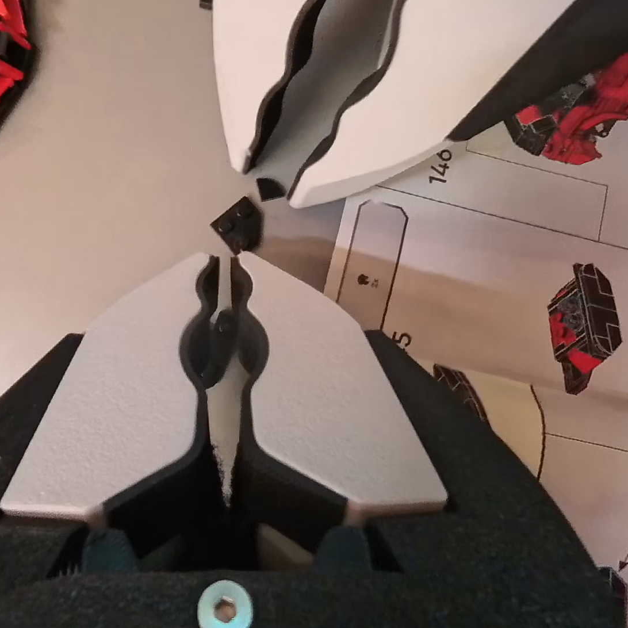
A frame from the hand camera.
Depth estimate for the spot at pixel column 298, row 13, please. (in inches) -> approximately 4.1 in
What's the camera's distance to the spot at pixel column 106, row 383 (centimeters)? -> approximately 7.9 cm
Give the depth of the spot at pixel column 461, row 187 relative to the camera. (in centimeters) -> approximately 17.0 cm
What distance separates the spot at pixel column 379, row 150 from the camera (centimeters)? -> approximately 12.2 cm
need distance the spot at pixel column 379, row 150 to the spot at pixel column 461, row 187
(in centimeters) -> approximately 5.8 cm
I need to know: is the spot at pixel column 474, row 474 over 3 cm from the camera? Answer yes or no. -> yes
